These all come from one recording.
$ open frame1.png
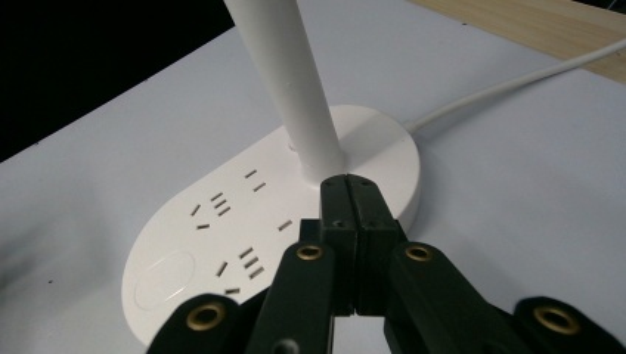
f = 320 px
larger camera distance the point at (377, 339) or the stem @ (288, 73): the point at (377, 339)
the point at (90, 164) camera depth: 293 mm
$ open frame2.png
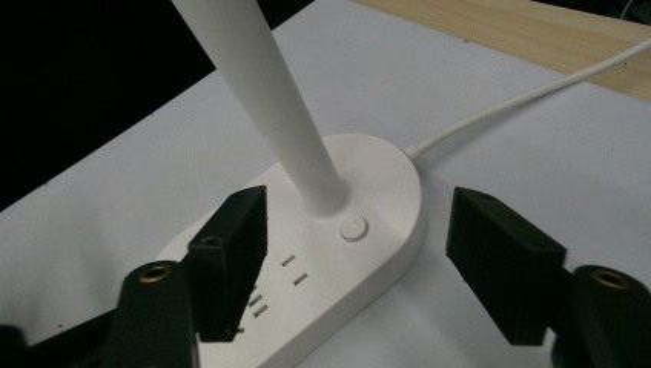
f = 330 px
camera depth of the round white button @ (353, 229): 168 mm
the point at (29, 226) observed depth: 317 mm
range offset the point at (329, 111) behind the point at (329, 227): 100 mm
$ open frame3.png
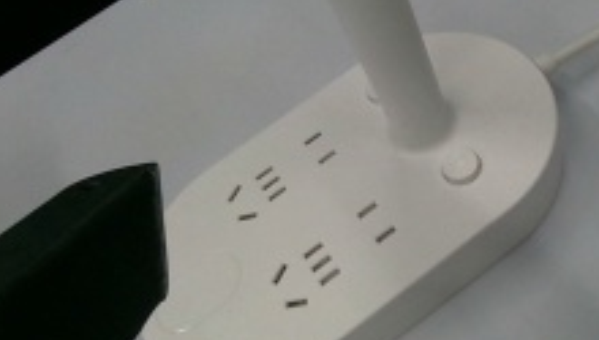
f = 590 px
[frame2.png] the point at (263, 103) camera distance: 120 mm
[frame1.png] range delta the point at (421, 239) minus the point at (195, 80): -150 mm
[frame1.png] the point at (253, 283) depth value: 154 mm
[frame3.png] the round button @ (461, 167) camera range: 206 mm
